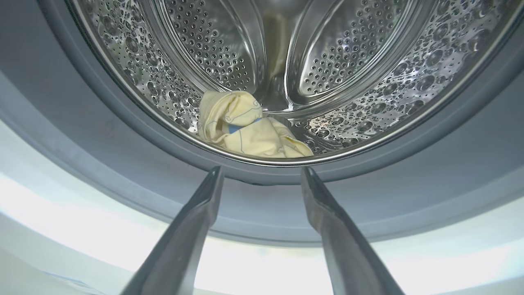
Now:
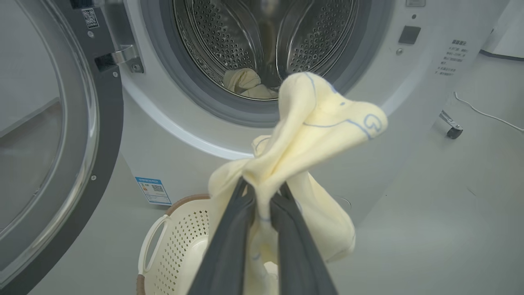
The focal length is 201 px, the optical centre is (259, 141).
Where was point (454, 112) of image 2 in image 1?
hidden
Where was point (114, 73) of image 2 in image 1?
out of view
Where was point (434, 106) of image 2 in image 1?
out of view
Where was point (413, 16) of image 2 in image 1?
out of view
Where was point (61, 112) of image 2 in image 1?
out of view
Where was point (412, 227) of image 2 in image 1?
out of view
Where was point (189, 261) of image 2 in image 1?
out of view
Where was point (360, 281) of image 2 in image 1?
out of view
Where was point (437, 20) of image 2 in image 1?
out of view
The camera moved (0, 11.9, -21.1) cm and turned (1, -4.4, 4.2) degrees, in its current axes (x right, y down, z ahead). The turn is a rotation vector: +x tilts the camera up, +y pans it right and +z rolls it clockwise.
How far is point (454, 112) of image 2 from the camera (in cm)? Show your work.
Match in image 1: hidden, so can't triangulate
Depth by eye ≈ 104.8 cm
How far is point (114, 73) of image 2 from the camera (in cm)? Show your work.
Match in image 1: out of view, so can't triangulate
Depth by eye ≈ 27.1 cm
